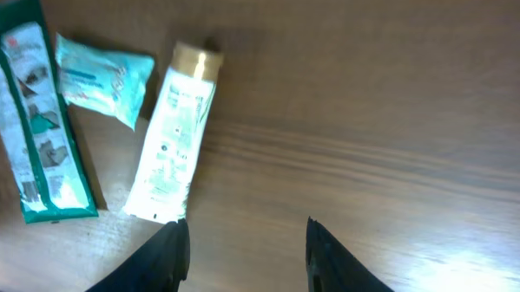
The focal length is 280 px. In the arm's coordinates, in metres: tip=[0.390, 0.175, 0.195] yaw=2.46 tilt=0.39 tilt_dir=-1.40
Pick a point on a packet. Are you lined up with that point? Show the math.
Packet: pixel (104, 75)
Going straight down, the gripper lands at: (300, 136)
Gap right in the picture ~ -0.212 m
Gap up in the picture ~ 0.063 m
Picture right, in the arm's axes = (cos(yaw), sin(yaw)) = (cos(2.46), sin(2.46)) = (-0.777, 0.630)
Picture up, in the arm's axes = (-sin(yaw), cos(yaw)) = (-0.630, -0.777)
Move = gap right * picture right + gap up * picture up = -0.212 * (-0.777, 0.630) + 0.063 * (-0.630, -0.777) = (0.125, -0.183) m
Goal = tip + move = (0.390, 0.175) + (0.125, -0.183) = (0.515, -0.008) m
Distance to move = sqrt(0.125**2 + (-0.183)**2) = 0.222 m
Lined up (within 0.02 m)? 0.222 >= 0.02, so no
